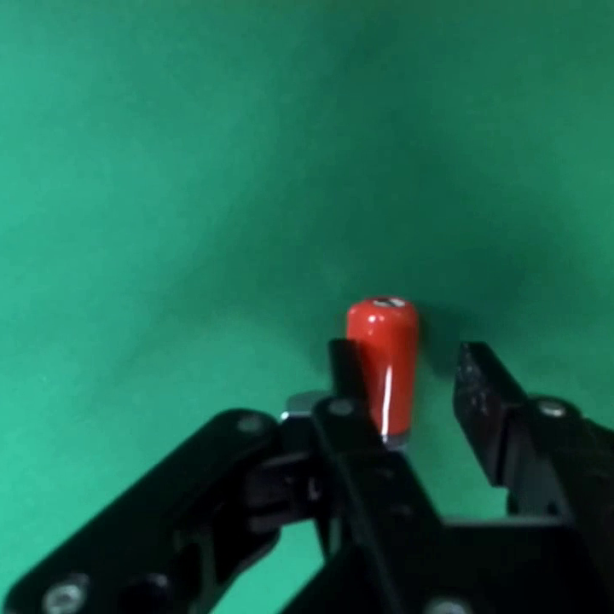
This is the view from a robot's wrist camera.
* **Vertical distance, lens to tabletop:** 0.172 m
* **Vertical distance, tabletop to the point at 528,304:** 0.000 m
